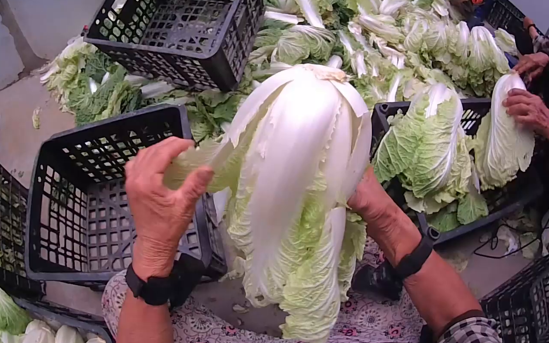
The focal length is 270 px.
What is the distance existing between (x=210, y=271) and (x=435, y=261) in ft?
1.669

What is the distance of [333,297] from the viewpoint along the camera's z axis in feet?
0.745

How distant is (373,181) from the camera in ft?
0.886

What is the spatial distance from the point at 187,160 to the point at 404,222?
0.244 metres

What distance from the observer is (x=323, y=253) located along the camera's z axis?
0.213 m

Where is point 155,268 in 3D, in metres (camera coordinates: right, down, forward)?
(-0.120, 0.102, 0.239)

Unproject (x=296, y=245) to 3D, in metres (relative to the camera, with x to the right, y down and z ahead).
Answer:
(0.020, 0.067, 0.234)

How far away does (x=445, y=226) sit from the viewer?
532 mm

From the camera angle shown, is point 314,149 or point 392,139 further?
point 392,139

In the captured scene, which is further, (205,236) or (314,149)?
(205,236)

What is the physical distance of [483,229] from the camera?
671 millimetres

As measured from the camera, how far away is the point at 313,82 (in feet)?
0.611

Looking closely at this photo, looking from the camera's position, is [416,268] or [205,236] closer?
[416,268]

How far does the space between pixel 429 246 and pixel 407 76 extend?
86.4cm

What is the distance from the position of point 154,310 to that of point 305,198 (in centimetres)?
20.9

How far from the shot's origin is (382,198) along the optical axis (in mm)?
258

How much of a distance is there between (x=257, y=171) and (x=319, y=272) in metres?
0.102

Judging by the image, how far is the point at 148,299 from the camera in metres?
0.236

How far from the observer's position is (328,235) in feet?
0.687

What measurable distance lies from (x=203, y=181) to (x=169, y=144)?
0.055m

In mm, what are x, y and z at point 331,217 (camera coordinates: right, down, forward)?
(45, 37, 206)

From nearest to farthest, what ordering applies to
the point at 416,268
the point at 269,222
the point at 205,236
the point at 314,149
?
the point at 314,149 → the point at 269,222 → the point at 416,268 → the point at 205,236

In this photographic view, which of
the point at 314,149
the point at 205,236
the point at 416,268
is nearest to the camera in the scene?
the point at 314,149
